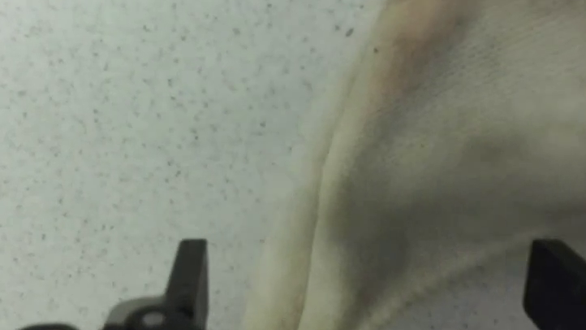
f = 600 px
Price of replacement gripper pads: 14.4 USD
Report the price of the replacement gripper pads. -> The replacement gripper pads cost 14.4 USD.
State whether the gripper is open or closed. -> open
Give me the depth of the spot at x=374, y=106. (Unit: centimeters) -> I'd estimate 20.5 cm.
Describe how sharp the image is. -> slightly blurry
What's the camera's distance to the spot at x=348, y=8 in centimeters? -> Around 19.6 cm.
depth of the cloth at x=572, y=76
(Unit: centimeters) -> 19.4 cm.
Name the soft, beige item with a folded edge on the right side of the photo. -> a piece of cloth
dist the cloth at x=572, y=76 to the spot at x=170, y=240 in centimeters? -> Close to 15.7 cm.
